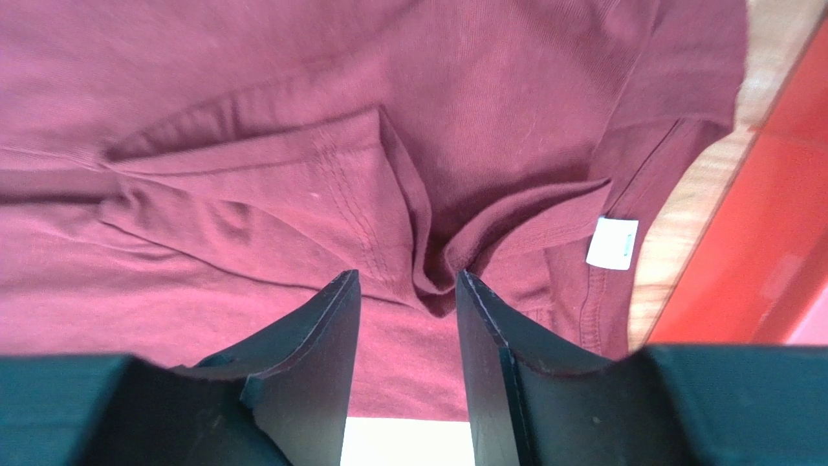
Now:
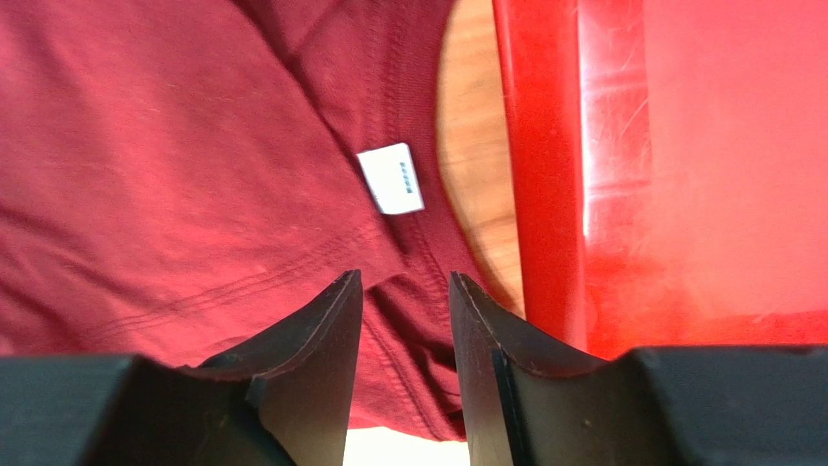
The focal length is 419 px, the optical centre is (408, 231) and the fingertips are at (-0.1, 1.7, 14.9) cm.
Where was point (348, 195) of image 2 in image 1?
[572, 243]
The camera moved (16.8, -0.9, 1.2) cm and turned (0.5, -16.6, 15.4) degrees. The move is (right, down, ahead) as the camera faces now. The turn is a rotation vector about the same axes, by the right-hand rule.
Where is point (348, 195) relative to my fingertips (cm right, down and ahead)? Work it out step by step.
In image 1: (572, 243)
Lens distortion: small
With the camera's turn undone = (572, 243) rotated by (-0.5, 16.6, -15.4) degrees = (731, 179)
Disparity in x = 731 - 348 = 383 px
Pixels from centre = 731 - 408 = 323 px
Depth = (focal length * move right - pixels from centre * move ahead) / disparity = (419 * 16.8 - 323 * 1.2) / 383 = (7039.2 - 387.6) / 383 = 6651.6 / 383 = 17.4 cm
Right of the camera = (x - centre x) * depth / focal length = (348 - 408) * 17.4 / 419 = -2.5 cm
Down from the camera = (y - centre y) * depth / focal length = (195 - 231) * 17.4 / 419 = -1.5 cm
From the fingertips = (right, down, depth) - fingertips = (-2.5, -1.5, 17.4) - (-0.1, 1.7, 14.9) = (-2.4, -3.2, 2.5) cm
Between the fingers? no
